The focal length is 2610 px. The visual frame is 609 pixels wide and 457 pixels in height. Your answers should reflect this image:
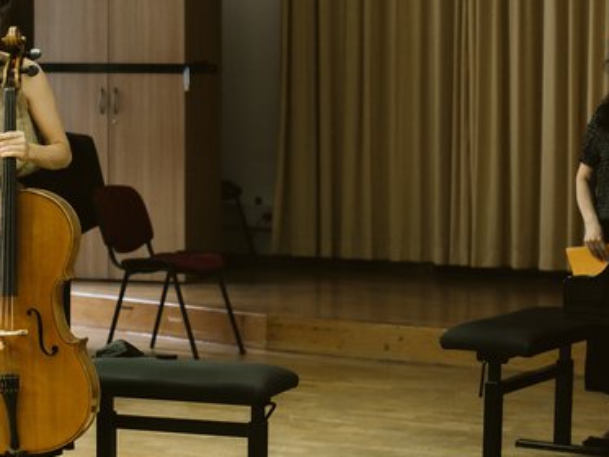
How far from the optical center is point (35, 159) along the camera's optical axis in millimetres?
6461

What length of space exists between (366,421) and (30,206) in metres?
3.58

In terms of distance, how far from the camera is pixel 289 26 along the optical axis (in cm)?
1482

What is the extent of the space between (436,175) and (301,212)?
1008mm

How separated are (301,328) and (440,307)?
805mm

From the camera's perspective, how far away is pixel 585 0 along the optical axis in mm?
13428

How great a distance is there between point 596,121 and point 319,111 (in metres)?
6.13

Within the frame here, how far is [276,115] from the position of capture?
49.8ft

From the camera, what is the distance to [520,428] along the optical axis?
9397mm

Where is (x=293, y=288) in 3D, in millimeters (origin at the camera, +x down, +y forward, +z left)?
(312, 13665, 60)

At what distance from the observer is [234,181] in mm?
15441

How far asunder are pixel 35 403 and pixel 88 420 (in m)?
0.15

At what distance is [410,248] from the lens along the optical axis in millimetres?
14515

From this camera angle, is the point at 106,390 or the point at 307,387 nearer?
the point at 106,390

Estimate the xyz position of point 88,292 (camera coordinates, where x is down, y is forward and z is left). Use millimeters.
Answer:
(329, 13316, 1100)

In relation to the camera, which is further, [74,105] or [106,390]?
[74,105]

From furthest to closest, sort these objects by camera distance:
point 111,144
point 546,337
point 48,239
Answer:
1. point 111,144
2. point 546,337
3. point 48,239

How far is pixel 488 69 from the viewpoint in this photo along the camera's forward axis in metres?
13.9

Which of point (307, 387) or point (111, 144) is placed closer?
point (307, 387)

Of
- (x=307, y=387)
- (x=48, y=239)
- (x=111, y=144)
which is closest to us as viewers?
(x=48, y=239)

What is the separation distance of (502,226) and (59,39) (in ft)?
8.43

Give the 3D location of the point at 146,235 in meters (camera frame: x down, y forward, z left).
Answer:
(0.03, 11.71, 0.71)

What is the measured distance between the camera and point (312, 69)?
14.8 m
